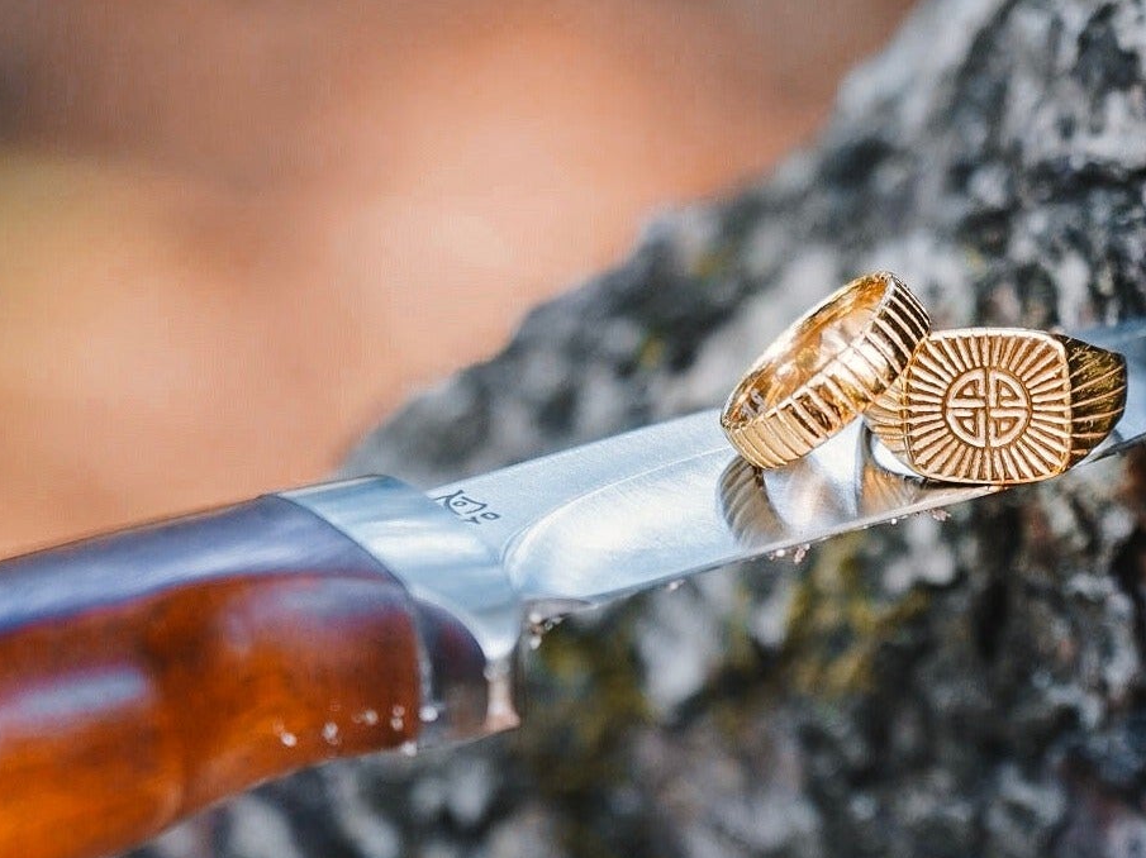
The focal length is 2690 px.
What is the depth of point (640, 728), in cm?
29.1
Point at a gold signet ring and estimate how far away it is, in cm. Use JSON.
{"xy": [1001, 406], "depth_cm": 22.8}
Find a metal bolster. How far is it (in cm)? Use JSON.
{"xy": [438, 599], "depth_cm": 22.3}
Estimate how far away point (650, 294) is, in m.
0.311
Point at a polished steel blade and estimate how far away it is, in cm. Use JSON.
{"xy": [750, 508], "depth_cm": 23.4}
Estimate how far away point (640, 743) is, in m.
0.292
